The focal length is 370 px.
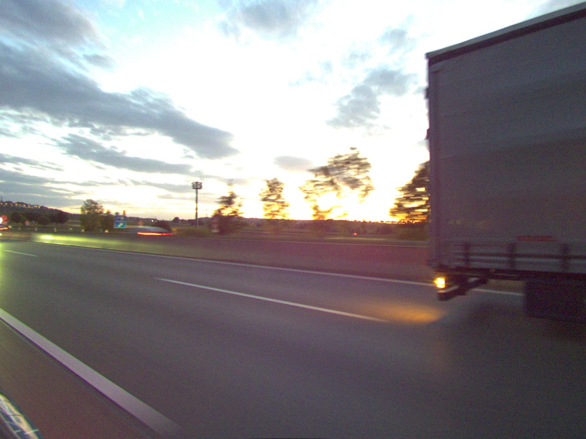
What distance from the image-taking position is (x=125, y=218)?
74205mm

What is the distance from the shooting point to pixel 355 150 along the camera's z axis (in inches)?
1444

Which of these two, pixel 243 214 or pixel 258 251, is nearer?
pixel 258 251

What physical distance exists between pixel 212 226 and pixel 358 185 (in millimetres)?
24384

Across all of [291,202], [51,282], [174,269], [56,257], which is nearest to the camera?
[51,282]

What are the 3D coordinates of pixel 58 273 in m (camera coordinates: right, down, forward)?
(-7.34, 1.64, 11.42)

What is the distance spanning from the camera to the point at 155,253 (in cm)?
1814

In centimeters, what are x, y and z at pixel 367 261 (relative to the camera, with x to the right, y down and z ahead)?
(212, 115, 1048)

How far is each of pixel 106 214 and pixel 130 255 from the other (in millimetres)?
69483

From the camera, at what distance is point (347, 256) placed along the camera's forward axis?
35.8 feet

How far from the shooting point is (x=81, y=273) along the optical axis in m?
11.5

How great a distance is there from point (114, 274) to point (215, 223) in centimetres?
3692

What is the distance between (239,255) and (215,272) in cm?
281

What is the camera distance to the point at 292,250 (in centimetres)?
1241

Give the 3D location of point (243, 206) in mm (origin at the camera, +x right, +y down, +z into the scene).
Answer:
(-7021, -1766, 51939)

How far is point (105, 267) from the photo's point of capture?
12.8 m

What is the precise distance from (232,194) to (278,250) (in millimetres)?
38466

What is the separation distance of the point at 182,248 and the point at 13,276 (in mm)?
6705

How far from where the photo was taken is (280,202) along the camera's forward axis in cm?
4508

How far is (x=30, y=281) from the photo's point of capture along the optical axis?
10.0 metres

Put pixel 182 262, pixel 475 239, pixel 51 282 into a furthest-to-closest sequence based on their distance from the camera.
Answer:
pixel 182 262
pixel 51 282
pixel 475 239

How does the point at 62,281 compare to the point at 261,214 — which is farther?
the point at 261,214

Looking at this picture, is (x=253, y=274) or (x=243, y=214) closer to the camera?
(x=253, y=274)
